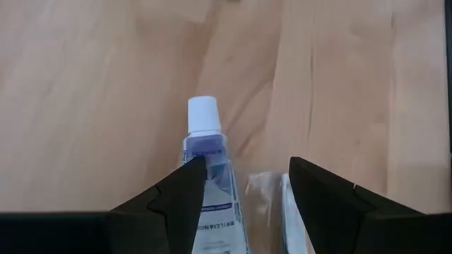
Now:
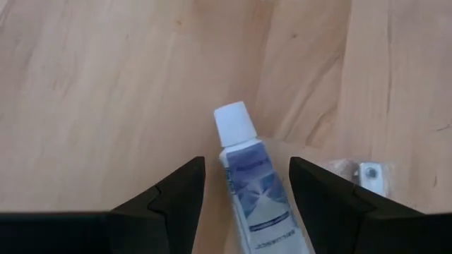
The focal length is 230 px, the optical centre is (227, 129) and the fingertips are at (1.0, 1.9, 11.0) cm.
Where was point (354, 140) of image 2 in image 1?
[280, 154]
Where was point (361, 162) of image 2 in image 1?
[283, 175]
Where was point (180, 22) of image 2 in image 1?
[121, 35]
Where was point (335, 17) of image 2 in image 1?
[267, 46]
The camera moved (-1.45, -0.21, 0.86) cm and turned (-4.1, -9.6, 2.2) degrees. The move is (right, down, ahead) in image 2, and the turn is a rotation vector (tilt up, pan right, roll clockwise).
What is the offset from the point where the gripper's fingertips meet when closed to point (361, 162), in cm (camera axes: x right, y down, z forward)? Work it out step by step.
Same point in image 1: (283, 175)
Lens distortion: small
Without the rotation = (283, 175) rotated by (4.1, 9.6, -2.2) degrees = (327, 157)
Parallax in x = 327 − 361 = -34 px
Pixels from centre = 327 − 227 = 100 px
Depth = (focal length × move right − pixels from centre × move ahead) / parallax = (230 × (-1.45) − 100 × 0.86) / (-34) = (-333.5 − 86) / (-34) = -419.5 / (-34) = 12.3 cm
Right of the camera = (x − centre x) × depth / focal length = (361 − 227) × 12.3 / 230 = 7.2 cm
Down from the camera = (y − centre y) × depth / focal length = (162 − 129) × 12.3 / 230 = 1.8 cm
Offset = (right, down, depth) − fingertips = (7.2, 1.8, 12.3) − (1.0, 1.9, 11.0) = (6.2, -0.1, 1.3) cm
If I closed now, would that point be between the fingertips? no
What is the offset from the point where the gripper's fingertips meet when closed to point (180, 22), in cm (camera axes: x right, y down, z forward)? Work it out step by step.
Same point in image 1: (121, 35)
Lens distortion: small
Without the rotation = (121, 35) rotated by (4.1, 9.6, -2.2) degrees = (159, 25)
Parallax in x = 159 − 180 = -21 px
Pixels from centre = 159 − 227 = -68 px
Depth = (focal length × move right − pixels from centre × move ahead) / parallax = (230 × (-1.45) − (-68) × 0.86) / (-21) = (-333.5 − (-58.48)) / (-21) = -275.02 / (-21) = 13.1 cm
Right of the camera = (x − centre x) × depth / focal length = (180 − 227) × 13.1 / 230 = -2.7 cm
Down from the camera = (y − centre y) × depth / focal length = (22 − 129) × 13.1 / 230 = -6.1 cm
Offset = (right, down, depth) − fingertips = (-2.7, -6.1, 13.1) − (1.0, 1.9, 11.0) = (-3.7, -8.0, 2.1) cm
If I closed now, would that point be between the fingertips? no
